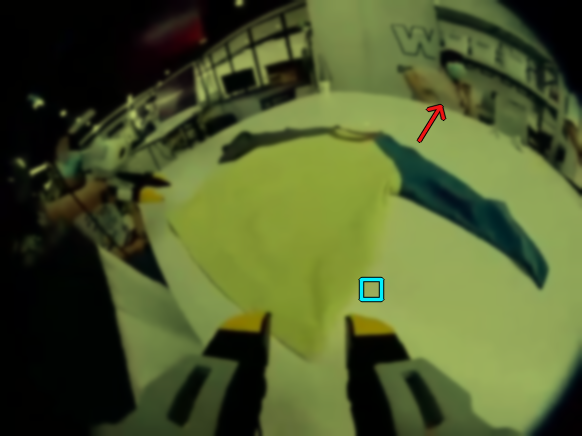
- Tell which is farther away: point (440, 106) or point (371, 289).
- Point (440, 106)
